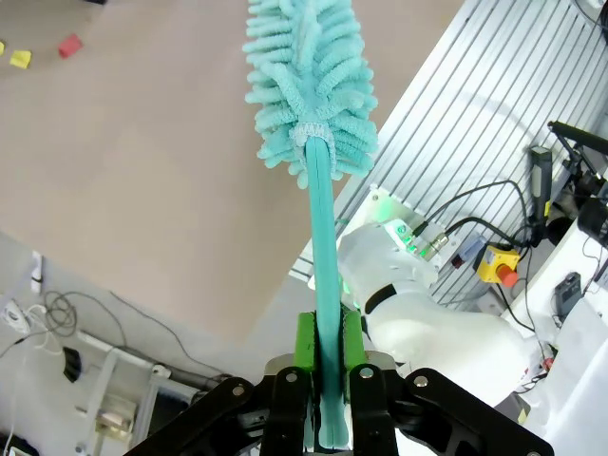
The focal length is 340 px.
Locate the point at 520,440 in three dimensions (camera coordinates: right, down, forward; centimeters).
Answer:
(5.6, 5.4, 6.7)

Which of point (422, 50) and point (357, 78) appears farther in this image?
point (422, 50)

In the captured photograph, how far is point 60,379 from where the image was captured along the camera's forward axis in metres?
1.805

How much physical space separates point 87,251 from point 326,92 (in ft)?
1.578

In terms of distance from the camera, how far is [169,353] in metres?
1.704

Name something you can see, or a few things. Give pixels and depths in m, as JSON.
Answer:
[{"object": "soft teal duster", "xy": [309, 66], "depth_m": 0.136}]

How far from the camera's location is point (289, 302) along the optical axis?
1.581 metres

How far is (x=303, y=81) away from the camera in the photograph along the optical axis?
0.451ft

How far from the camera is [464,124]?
1.867 feet

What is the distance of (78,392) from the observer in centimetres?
187.2

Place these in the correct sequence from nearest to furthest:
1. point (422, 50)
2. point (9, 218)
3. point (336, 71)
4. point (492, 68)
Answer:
1. point (336, 71)
2. point (422, 50)
3. point (9, 218)
4. point (492, 68)

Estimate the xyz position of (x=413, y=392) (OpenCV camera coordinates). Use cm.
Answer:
(3.2, 4.8, 9.3)

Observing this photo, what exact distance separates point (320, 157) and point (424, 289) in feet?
1.329

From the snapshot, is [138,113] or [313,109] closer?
[313,109]

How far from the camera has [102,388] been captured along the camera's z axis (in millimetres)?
1425

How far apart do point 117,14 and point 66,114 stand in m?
0.149

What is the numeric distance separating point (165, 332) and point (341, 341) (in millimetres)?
1741

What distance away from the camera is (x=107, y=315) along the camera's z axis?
5.140 ft
